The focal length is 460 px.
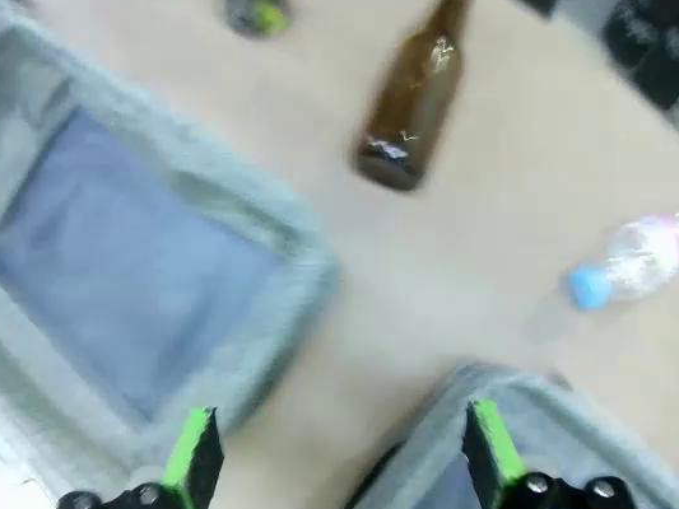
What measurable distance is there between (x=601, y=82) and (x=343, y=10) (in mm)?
249

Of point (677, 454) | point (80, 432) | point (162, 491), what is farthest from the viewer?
point (677, 454)

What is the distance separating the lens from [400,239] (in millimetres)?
334

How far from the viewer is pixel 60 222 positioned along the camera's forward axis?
326 millimetres

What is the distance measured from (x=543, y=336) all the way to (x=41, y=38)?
0.414m

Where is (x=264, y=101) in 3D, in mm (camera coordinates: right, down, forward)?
(-60, -123, 352)

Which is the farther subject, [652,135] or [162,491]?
[652,135]

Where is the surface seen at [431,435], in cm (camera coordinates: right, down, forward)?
(5.1, 9.9, 23.5)

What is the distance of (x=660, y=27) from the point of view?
854mm

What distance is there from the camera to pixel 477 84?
360 mm

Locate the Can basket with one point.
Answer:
[538,407]

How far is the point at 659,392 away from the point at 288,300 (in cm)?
32.6

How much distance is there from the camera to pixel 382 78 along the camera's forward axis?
0.358 meters

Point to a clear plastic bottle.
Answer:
(640,255)

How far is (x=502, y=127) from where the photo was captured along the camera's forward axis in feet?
1.159

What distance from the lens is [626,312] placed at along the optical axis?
1.072 ft

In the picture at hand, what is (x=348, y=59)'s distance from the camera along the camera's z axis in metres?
0.361

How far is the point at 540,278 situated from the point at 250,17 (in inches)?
12.05

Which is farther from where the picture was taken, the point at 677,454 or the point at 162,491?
the point at 677,454
